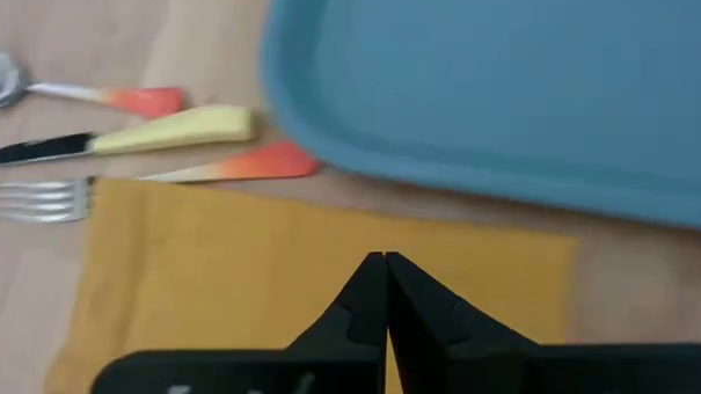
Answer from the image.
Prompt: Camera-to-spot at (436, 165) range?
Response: about 14.7 cm

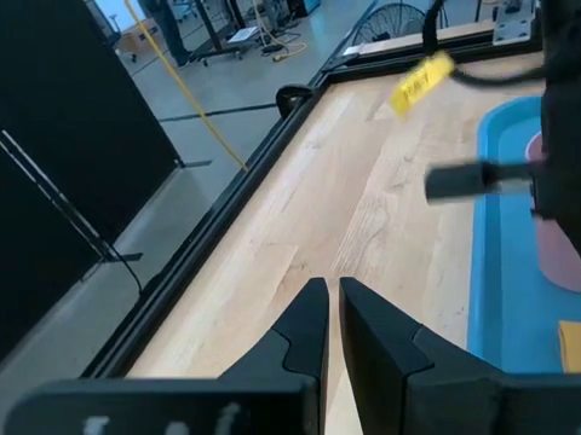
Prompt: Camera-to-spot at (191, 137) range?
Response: about 300.6 cm

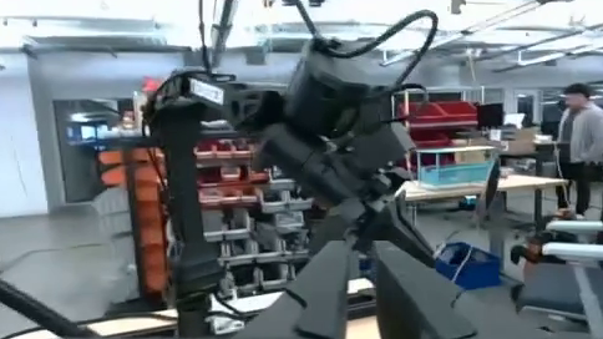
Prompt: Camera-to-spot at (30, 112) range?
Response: about 484.6 cm

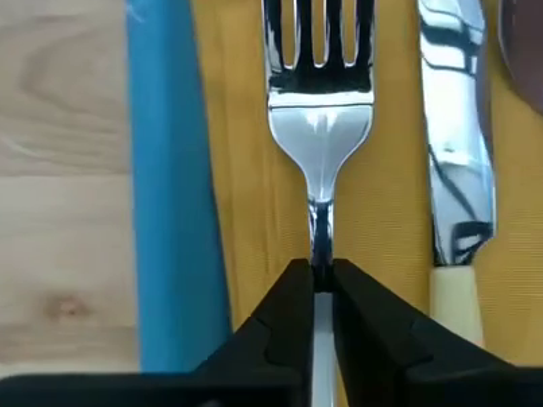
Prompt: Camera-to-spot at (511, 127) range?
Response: about 11.1 cm

